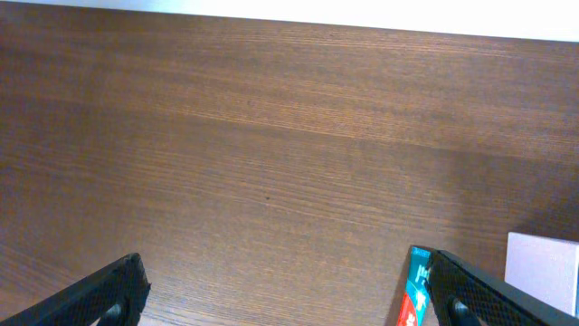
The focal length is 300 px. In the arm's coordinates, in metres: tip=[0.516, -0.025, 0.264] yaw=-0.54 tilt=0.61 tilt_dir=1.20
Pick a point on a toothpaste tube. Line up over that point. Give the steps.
Toothpaste tube: at (414, 302)
Going straight down, the gripper lands at: (315, 223)
Gap right in the picture: about 0.109 m
Gap up in the picture: about -0.085 m
Picture right, in the arm's axes = (cos(yaw), sin(yaw)) = (cos(-0.54), sin(-0.54)) = (0.858, -0.514)
Picture up, in the arm's axes = (-sin(yaw), cos(yaw)) = (0.514, 0.858)
Move = gap right * picture right + gap up * picture up = 0.109 * (0.858, -0.514) + (-0.085) * (0.514, 0.858) = (0.050, -0.129) m
New position = tip + move = (0.516, -0.025) + (0.050, -0.129) = (0.566, -0.154) m
Distance to move = sqrt(0.050^2 + (-0.129)^2) = 0.138 m
Already lined up (within 0.02 m)? 0.138 >= 0.02, so no
